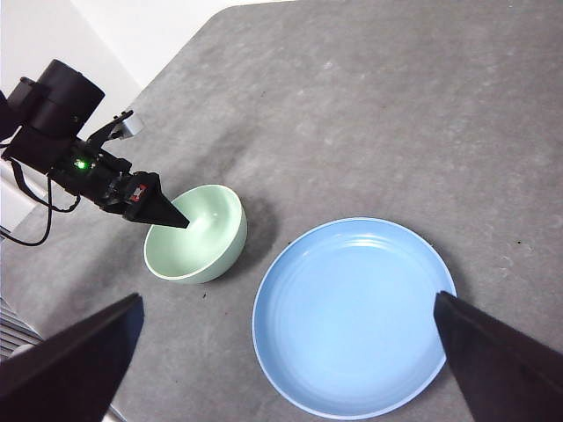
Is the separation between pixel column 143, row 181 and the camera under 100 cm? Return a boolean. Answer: true
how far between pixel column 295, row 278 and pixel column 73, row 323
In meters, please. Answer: Around 0.326 m, point to point.
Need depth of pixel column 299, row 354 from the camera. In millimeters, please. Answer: It's roughly 390 mm from the lens.
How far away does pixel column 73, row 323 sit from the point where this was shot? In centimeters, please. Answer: The camera is 53.9 cm from pixel column 73, row 323.
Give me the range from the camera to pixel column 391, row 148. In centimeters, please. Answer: Approximately 50.7 cm.
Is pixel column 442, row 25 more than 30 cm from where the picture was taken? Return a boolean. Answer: true
